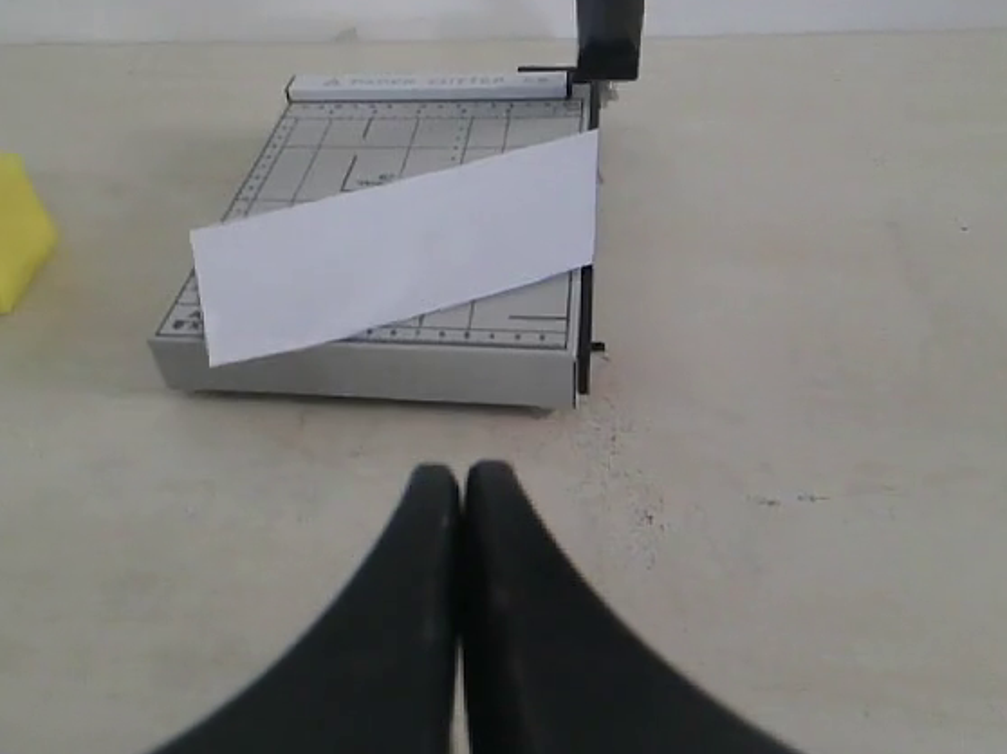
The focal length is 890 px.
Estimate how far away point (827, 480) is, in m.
0.332
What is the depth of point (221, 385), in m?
0.381
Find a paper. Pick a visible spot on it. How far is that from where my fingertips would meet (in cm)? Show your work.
Where the fingertips would meet: at (461, 525), depth ≈ 12.0 cm
Paper: at (347, 264), depth ≈ 39.5 cm
Ahead = object depth - fingertip depth = 39.5 - 12.0 = 27.5 cm
Right of the fingertips ≈ -5.2 cm
Down from the fingertips ≈ -4.3 cm
Distance = √(ahead² + right² + down²) = √(27.5² + (-5.2)² + (-4.3)²) = 28.3 cm
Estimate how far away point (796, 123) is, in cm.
52.3
